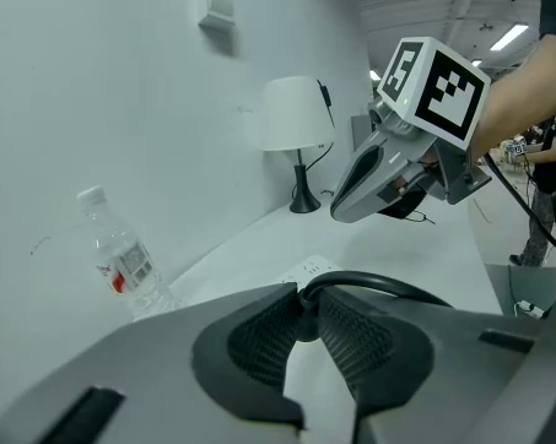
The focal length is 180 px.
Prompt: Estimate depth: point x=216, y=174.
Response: 431 millimeters.

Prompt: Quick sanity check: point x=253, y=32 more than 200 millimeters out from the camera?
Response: yes

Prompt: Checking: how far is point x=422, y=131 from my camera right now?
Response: 105 millimeters or so.

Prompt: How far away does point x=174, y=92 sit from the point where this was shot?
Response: It's 308 millimeters away.

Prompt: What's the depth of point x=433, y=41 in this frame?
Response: Maybe 58 millimeters.

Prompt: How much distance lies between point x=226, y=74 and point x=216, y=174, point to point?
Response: Around 262 millimeters.

